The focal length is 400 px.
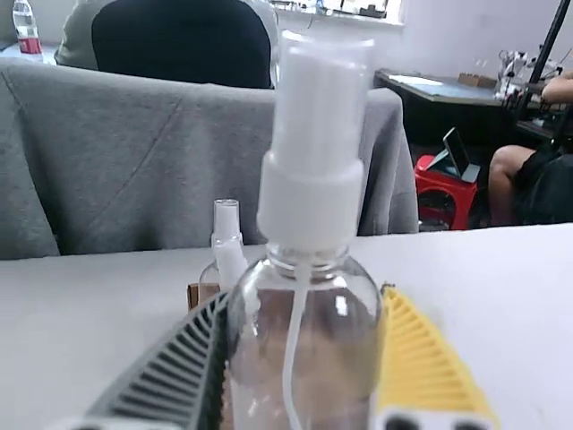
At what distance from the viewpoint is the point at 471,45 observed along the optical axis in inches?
107.21

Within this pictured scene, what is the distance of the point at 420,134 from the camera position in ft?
6.769

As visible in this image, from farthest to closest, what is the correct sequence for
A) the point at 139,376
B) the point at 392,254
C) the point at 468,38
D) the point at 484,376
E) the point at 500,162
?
the point at 468,38 > the point at 500,162 > the point at 392,254 > the point at 484,376 > the point at 139,376

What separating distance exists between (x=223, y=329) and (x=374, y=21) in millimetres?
2837

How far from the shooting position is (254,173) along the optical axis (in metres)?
0.536

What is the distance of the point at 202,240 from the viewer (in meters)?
0.556

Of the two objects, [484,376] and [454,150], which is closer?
[484,376]

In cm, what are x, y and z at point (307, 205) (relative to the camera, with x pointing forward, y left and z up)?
(9.5, -0.5, 0.3)

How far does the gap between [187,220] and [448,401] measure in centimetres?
49.6

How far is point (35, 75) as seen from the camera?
436mm

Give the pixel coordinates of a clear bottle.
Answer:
[303,344]

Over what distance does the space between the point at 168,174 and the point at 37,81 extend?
16.8 cm

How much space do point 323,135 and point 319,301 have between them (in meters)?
0.043

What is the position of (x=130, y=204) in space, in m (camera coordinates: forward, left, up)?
(0.521, 0.202, 0.018)

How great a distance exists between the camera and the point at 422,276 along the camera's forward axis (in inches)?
19.88

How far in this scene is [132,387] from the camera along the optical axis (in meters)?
0.083

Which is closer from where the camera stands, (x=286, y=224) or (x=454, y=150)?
(x=286, y=224)

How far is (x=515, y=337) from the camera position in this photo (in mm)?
425
